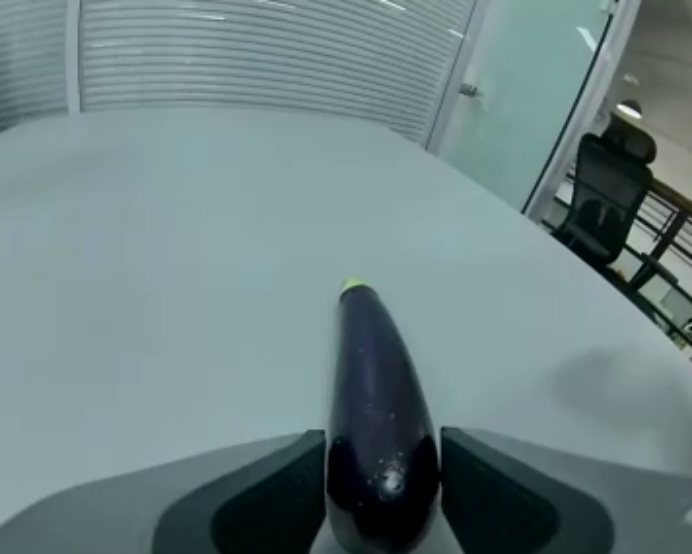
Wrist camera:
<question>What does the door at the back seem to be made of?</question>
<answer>It seems to be made of frosted glass.</answer>
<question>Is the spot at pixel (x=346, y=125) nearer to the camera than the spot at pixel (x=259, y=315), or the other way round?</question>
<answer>the spot at pixel (x=259, y=315)</answer>
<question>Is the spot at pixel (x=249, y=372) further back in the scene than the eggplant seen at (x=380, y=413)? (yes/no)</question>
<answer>yes</answer>
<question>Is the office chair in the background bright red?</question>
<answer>No, the office chair in the background is black.</answer>
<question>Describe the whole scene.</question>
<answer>A gripper with two dark fingers is at the bottom of the view, around a dark purple eggplant on a large pale table. Behind the table are horizontal blinds and a door, and a chair can be seen on the right in the space beyond.</answer>
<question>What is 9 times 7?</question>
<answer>It's 63.</answer>
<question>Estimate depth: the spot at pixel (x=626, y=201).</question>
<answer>104.2 cm</answer>
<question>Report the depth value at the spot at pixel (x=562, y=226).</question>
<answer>103.1 cm</answer>
